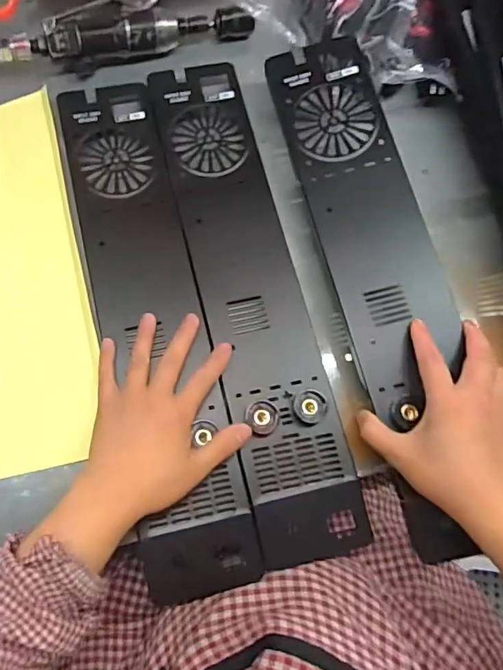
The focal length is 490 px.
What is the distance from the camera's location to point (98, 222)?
1.511ft

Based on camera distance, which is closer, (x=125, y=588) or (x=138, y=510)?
(x=138, y=510)

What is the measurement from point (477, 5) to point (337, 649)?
615 mm

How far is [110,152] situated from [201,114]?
10.3cm

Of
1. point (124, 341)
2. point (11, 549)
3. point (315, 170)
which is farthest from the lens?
point (315, 170)

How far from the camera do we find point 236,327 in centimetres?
45.6

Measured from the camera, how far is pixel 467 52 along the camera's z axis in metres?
0.534

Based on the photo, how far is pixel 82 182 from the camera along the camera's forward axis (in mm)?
469

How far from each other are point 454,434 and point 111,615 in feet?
1.146

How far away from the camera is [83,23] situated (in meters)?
0.483

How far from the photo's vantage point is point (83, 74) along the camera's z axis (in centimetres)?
51.6

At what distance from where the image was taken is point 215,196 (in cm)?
48.9

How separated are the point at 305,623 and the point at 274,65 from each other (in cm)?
52.2

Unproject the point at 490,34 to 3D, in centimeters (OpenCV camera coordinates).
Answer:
(23.1, -29.9, 52.3)

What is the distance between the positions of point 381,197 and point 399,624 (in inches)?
15.18

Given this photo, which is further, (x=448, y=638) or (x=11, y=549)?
(x=448, y=638)

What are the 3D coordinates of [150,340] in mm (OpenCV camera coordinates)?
(-93, 5, 425)

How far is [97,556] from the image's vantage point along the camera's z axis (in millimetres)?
322

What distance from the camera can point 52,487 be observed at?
39.8 centimetres

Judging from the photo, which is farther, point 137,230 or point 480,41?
point 480,41

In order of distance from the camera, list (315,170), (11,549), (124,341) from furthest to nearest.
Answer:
(315,170) > (124,341) > (11,549)

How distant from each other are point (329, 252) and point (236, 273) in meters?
0.089

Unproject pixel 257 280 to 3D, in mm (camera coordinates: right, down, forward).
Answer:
(2, -53, 473)
